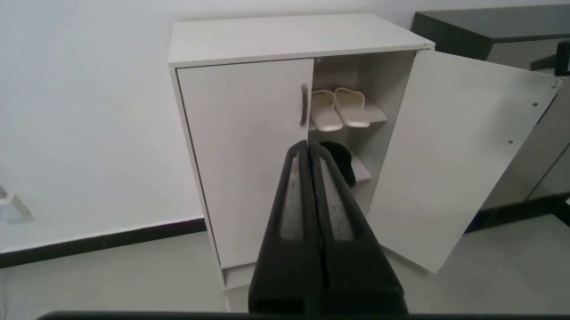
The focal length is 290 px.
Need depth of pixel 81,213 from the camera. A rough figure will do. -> 38 in
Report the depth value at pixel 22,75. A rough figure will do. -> 27 in
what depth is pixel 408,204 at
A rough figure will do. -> 32 in
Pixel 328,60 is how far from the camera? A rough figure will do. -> 33 in
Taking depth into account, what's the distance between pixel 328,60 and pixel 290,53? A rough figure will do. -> 15 in
